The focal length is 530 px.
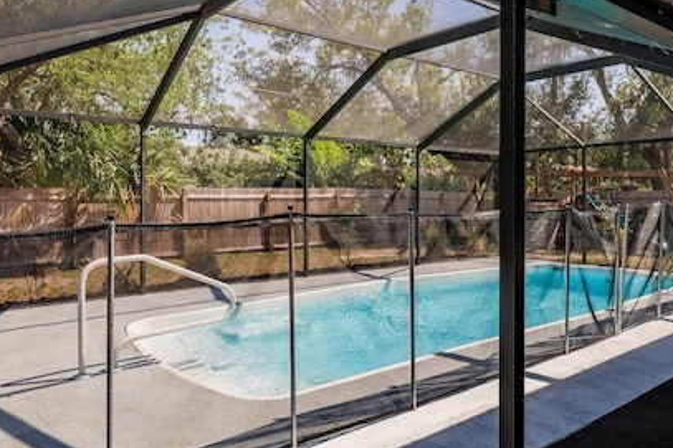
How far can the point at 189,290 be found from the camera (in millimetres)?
3733

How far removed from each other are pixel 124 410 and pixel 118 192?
5882mm

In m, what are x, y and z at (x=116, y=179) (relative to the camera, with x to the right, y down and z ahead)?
(-3.54, -0.73, 8.67)

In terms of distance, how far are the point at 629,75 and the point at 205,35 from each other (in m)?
7.21

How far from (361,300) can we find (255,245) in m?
1.55

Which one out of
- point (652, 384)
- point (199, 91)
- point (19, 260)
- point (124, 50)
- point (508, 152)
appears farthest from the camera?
point (199, 91)

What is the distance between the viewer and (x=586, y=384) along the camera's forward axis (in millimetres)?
3812

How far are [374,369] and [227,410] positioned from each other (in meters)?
1.25

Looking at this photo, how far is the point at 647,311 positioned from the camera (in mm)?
5894

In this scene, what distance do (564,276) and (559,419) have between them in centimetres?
195

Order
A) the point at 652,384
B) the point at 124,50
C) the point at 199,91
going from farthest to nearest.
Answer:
the point at 199,91 > the point at 124,50 > the point at 652,384

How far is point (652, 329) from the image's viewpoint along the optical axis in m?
5.39

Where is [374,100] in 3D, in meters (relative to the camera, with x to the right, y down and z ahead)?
(0.57, -1.86, 7.82)

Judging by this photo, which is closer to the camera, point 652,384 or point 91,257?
point 91,257

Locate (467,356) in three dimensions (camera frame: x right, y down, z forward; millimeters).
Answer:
(1087, 1090, 4420)

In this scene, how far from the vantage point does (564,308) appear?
15.6 feet

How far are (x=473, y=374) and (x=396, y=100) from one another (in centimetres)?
483

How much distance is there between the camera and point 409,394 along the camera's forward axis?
3.56 metres

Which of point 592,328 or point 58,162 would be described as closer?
point 592,328

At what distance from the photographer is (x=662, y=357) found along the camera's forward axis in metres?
4.44

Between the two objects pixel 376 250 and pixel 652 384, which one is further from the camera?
pixel 376 250

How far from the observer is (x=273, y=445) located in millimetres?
2907

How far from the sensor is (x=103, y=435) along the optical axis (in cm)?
307
